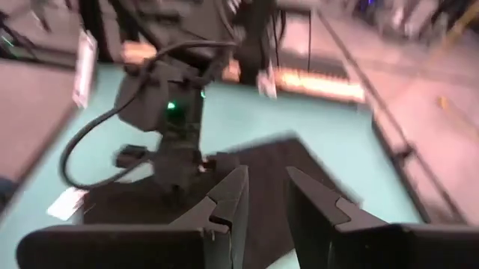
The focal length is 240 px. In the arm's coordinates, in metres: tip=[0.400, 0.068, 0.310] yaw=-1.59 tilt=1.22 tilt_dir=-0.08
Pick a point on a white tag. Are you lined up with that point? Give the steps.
White tag: at (65, 205)
Spot straight below the gripper: below the image
Gap right in the image ≈ -0.240 m
Gap up in the image ≈ 0.138 m
Image right, in the arm's axes = (cos(yaw), sin(yaw)) = (cos(-1.59), sin(-1.59)) = (-0.019, -1.000)
Image up, in the arm's axes = (-sin(yaw), cos(yaw)) = (1.000, -0.019)
Move = gap right × image right + gap up × image up = -0.240 × (-0.019, -1.000) + 0.138 × (1.000, -0.019) = (0.143, 0.237) m
New position = tip + move = (0.400, 0.068) + (0.143, 0.237) = (0.543, 0.305) m
Length of the move = √(0.143² + 0.237²) = 0.277 m
Lined up (within 0.02 m)? 0.277 ≥ 0.02, so no
